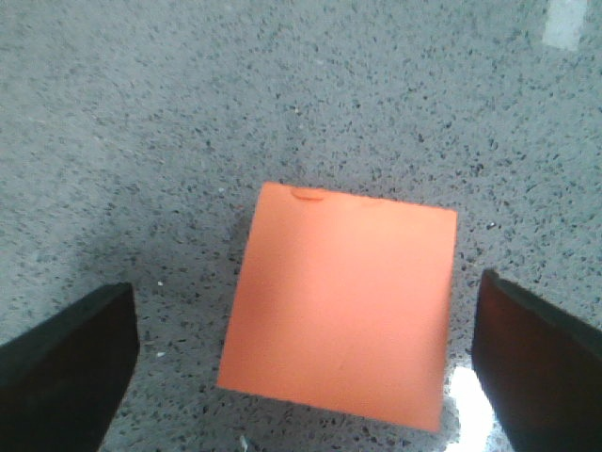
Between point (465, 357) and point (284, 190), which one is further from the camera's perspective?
point (465, 357)

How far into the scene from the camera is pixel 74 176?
214 millimetres

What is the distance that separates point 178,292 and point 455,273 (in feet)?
0.378

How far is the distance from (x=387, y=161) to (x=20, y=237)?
0.166m

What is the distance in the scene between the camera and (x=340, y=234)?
136mm

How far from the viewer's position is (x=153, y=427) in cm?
17.8

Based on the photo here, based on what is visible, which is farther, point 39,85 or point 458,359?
point 39,85

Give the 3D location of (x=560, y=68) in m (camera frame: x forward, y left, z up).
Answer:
(0.216, -0.120, 0.064)

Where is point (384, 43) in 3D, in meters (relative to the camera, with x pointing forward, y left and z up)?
(0.226, -0.040, 0.079)

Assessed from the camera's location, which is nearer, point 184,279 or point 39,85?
point 184,279

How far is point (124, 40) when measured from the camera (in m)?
0.236

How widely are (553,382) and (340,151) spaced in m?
0.147

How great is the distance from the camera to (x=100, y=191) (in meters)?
0.211

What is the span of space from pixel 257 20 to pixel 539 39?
0.451 feet

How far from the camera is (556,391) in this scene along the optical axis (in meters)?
0.074

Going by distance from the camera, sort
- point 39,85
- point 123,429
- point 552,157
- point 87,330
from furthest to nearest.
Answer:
point 39,85 → point 552,157 → point 123,429 → point 87,330

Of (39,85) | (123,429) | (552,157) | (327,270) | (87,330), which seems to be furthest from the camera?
(39,85)

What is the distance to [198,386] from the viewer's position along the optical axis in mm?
182

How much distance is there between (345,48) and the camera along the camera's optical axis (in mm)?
227

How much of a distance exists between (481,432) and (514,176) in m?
0.104

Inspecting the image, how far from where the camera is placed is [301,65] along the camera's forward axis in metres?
0.225

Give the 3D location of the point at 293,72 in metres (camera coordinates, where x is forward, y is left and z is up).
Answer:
(0.225, 0.004, 0.065)

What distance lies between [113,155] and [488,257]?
6.78 inches
